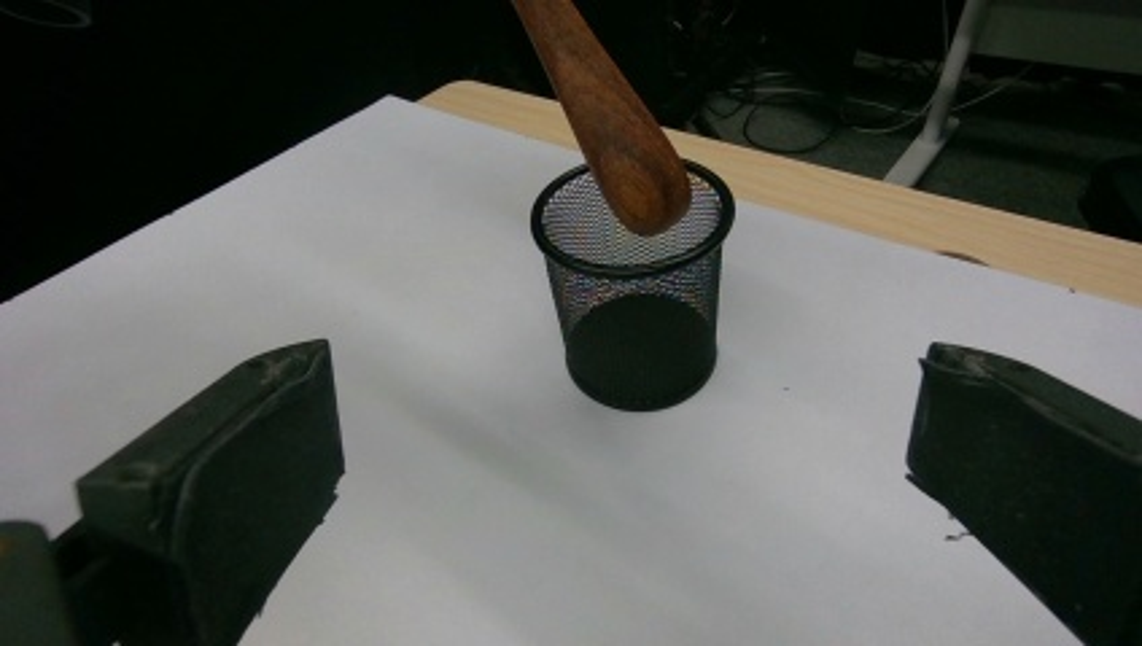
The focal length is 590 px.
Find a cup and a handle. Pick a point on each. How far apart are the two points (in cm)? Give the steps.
Cup: at (631, 281), depth ≈ 23.5 cm
Handle: at (628, 152), depth ≈ 19.7 cm
Difference in the image plane ≈ 4.1 cm
Depth difference = 23.5 − 19.7 = 3.8 cm
Distance = √(difference in the image plane² + depth difference²) = √(4.1² + 3.8²) = 5.6 cm
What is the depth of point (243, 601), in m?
0.062
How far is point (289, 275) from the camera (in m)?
0.418
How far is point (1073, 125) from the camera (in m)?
1.517
